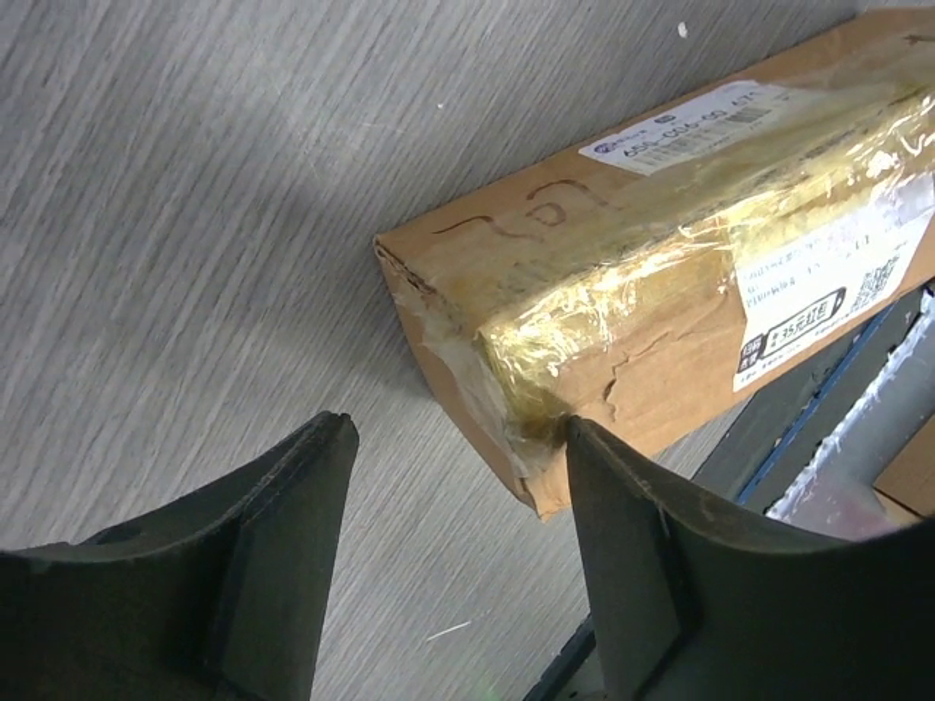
Tell me which way, left or right, the TCP should go for the box at x=634, y=281.
Answer:
Right
I need the distance between the fingertips and the white label at x=738, y=110. Write numbers in words.
Answer:
Fourteen centimetres
What's the forward offset of the box at x=634, y=281 from the fingertips along the tool axis? Write numbers in words.
Answer:
Two centimetres
